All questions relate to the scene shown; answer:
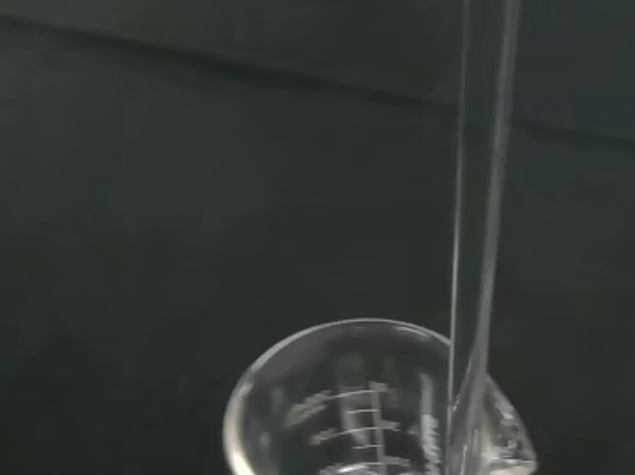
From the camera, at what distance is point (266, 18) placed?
1.985 feet

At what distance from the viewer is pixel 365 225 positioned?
47.0cm

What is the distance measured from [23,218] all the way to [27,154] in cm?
4.8

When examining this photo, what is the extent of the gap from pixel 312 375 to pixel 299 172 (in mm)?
217

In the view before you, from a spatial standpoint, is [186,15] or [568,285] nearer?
[568,285]

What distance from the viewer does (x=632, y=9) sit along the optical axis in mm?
579

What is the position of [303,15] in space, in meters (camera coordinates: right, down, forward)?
(-0.008, -0.123, 0.605)

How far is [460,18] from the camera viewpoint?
1.931ft

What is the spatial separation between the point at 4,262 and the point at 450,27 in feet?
0.866

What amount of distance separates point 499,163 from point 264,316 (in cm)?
13.6

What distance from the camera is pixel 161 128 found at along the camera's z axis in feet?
1.761

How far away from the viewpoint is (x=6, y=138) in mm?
541

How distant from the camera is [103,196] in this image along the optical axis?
1.642ft

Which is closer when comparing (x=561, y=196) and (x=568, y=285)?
(x=568, y=285)

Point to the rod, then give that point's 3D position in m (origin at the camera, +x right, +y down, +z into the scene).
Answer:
(483,129), at (0.079, -0.051, 0.511)

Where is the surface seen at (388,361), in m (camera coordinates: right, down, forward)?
(0.020, 0.034, 0.298)

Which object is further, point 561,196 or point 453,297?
point 561,196

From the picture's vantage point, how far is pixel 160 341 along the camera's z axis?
0.428m
